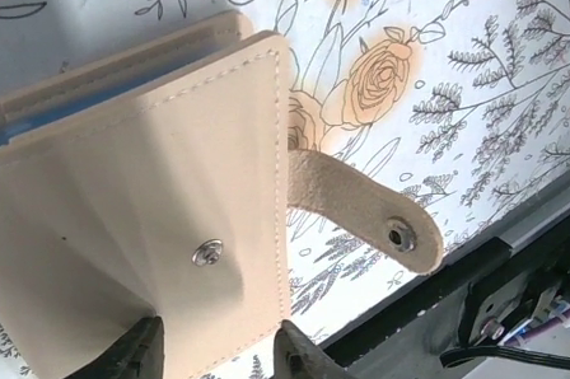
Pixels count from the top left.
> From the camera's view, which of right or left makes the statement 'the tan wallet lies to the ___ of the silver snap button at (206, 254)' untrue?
right
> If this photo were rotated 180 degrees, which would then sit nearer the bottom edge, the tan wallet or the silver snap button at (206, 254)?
the tan wallet
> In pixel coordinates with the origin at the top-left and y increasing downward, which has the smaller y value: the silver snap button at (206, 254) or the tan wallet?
the tan wallet
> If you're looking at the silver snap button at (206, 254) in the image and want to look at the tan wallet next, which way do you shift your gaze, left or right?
left
